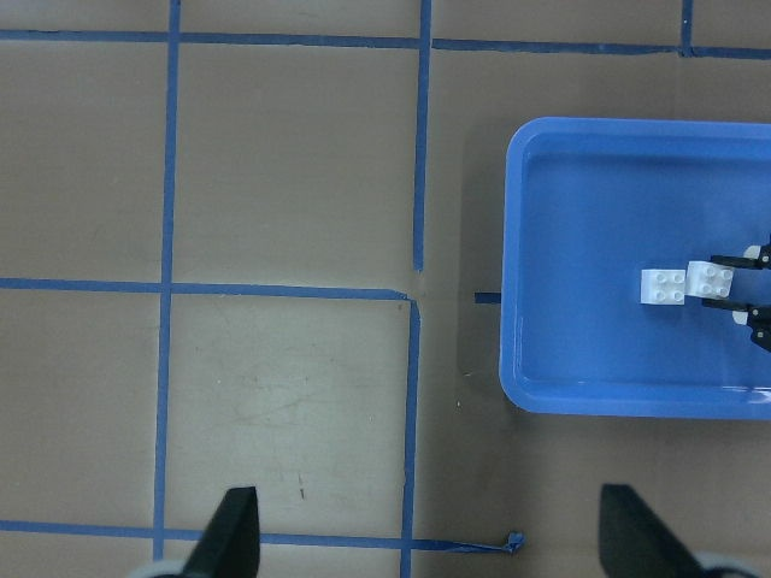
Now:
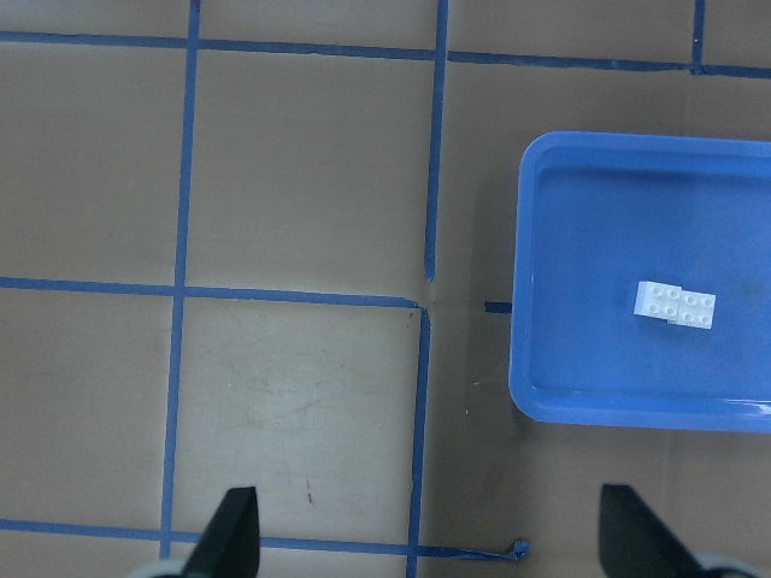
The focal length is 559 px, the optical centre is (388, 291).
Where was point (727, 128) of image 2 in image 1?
[718, 110]
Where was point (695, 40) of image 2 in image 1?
[684, 21]
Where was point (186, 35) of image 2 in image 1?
[167, 29]
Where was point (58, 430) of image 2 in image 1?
[49, 430]
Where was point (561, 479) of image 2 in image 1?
[555, 470]
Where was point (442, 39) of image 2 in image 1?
[426, 26]
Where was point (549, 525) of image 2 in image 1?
[544, 516]
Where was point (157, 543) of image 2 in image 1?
[150, 541]
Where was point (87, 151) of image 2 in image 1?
[70, 148]
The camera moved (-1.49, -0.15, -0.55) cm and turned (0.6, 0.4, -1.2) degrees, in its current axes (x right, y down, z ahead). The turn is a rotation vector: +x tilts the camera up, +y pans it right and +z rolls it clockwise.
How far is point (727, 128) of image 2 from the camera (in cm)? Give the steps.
Same point in image 1: (718, 110)
Lens distortion: small
Corrected for the turn = (718, 110) rotated by (-0.6, -0.4, 1.2) degrees = (715, 124)
Shift in x = 715 - 727 = -12 px
Pixels from centre = 715 - 388 = 327 px
Depth = (focal length * move right - pixels from centre * move ahead) / shift = (559 * (-1.49) - 327 * (-0.55)) / (-12) = (-832.91 - (-179.85)) / (-12) = -653.06 / (-12) = 54.4 cm
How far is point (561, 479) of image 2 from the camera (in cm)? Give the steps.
Same point in image 1: (555, 470)
Lens distortion: small
Corrected for the turn = (555, 470) rotated by (-0.6, -0.4, 1.2) degrees = (547, 480)
Shift in x = 547 - 561 = -14 px
Pixels from centre = 547 - 388 = 159 px
Depth = (focal length * move right - pixels from centre * move ahead) / shift = (559 * (-1.49) - 159 * (-0.55)) / (-14) = (-832.91 - (-87.45)) / (-14) = -745.46 / (-14) = 53.2 cm
